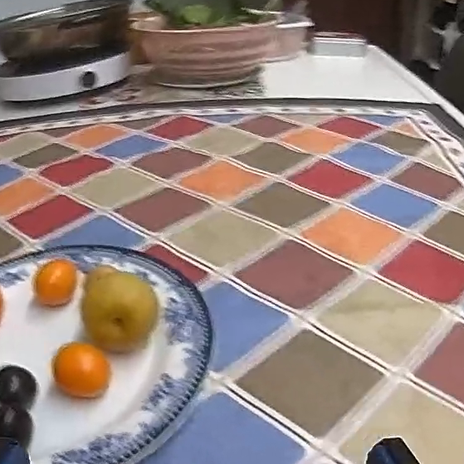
For a two-finger grasp, how wide is the orange seen at (81, 368)?
Answer: 1.3 inches.
